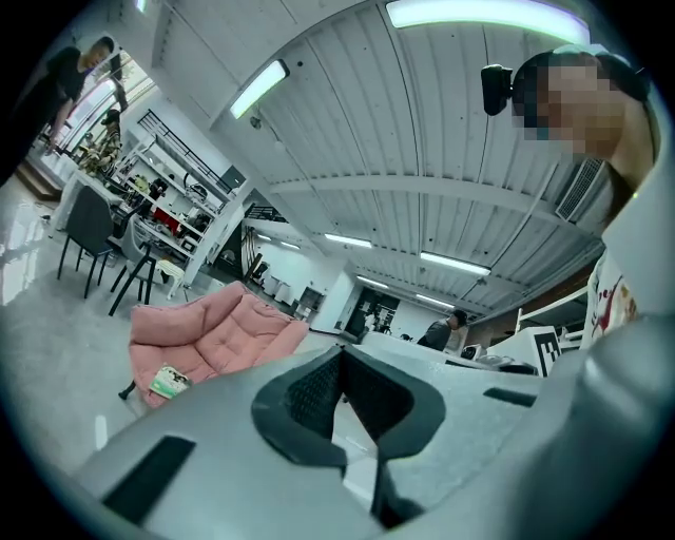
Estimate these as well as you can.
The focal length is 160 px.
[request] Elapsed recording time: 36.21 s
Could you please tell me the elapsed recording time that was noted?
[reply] 36.21 seconds
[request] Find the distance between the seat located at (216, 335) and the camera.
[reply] The estimated depth of the seat located at (216, 335) from the camera is 0.76 metres.
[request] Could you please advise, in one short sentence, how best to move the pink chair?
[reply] Please clear off anything resting on it first, then lift it by its sturdy frame rather than pulling on the cushion.
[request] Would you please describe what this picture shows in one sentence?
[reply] A wide-angle view past a gripper shows a bright indoor workspace with a pink cushioned chair, dark chairs, shelving and several people under a white ribbed ceiling.
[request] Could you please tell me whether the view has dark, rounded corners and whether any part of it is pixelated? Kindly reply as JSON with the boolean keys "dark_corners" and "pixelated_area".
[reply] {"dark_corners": true, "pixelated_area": true}
